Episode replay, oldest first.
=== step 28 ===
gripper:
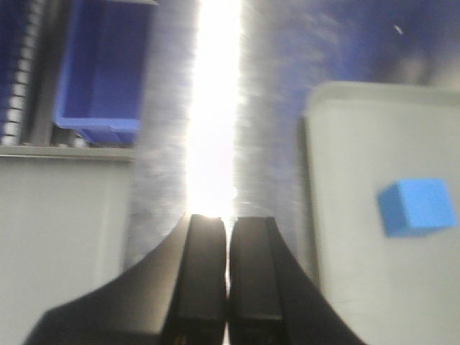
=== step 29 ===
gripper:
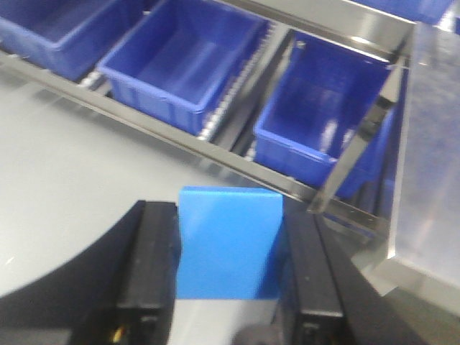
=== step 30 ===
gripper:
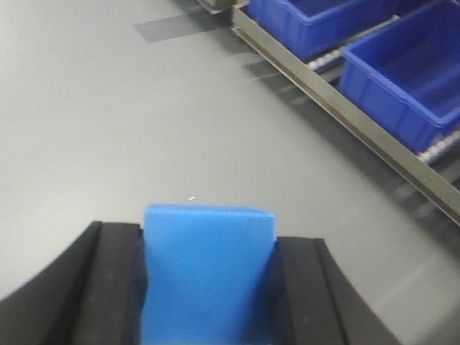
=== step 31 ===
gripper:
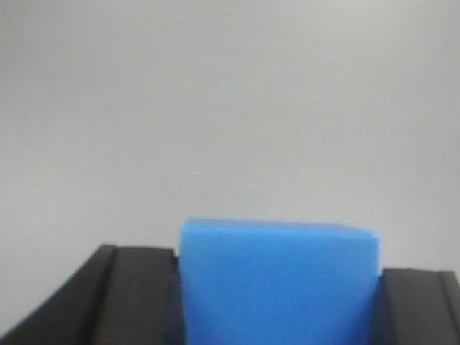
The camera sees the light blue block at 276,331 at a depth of 12 centimeters.
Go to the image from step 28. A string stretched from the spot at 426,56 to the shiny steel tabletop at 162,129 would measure 28 centimeters.
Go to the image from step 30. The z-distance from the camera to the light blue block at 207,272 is 13 centimeters.
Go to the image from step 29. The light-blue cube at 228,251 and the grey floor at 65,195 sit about 114 centimeters from each other.
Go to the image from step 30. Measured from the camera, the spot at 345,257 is 130 centimeters away.
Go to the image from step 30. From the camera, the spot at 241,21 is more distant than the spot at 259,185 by 27 centimeters.
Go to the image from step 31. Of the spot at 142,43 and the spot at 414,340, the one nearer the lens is the spot at 414,340.
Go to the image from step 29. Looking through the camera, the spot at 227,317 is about 104 centimeters away.
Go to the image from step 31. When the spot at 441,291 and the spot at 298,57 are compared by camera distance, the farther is the spot at 298,57.
